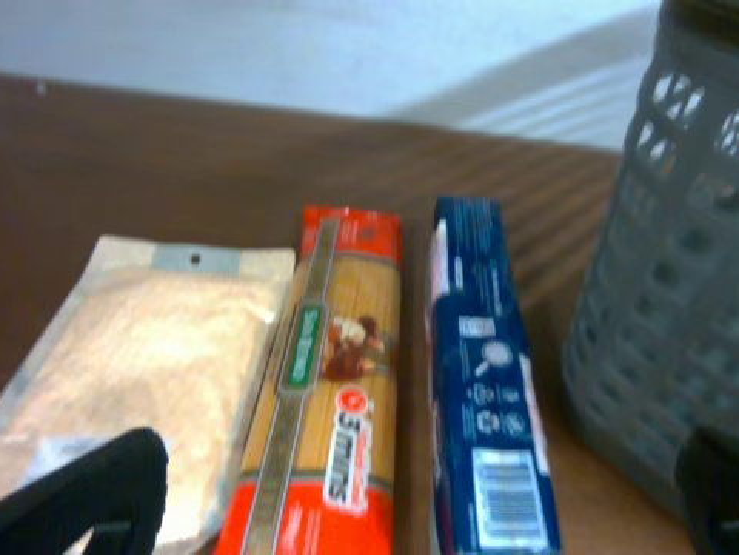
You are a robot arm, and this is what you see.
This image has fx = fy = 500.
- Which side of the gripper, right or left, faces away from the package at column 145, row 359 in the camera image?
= right
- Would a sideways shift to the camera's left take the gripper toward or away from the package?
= toward
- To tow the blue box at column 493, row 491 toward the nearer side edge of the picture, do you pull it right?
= yes
